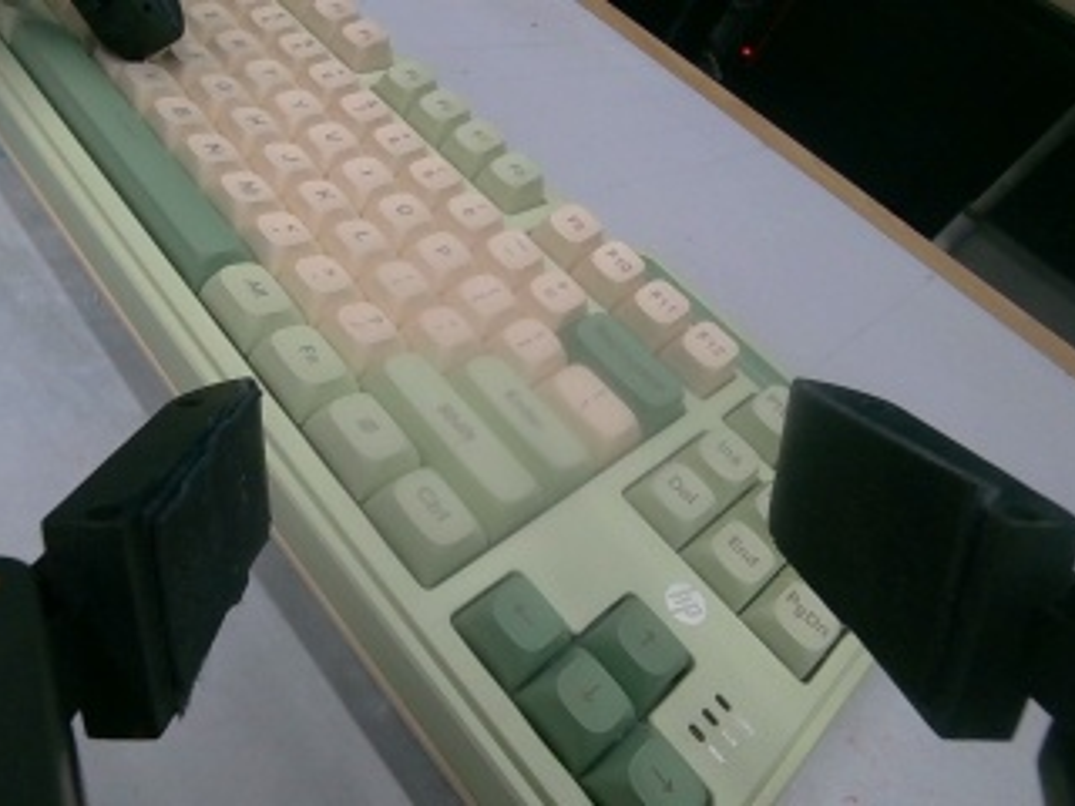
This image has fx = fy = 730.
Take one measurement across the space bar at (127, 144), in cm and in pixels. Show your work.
True size ≈ 1.7 cm
Edge pixels: (102, 166), (149, 128)
Apparent size = √((149 - 102)² + (166 - 128)²) = 60 px
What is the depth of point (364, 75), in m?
0.267
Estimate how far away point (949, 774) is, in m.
0.189
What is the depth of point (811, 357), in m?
0.298
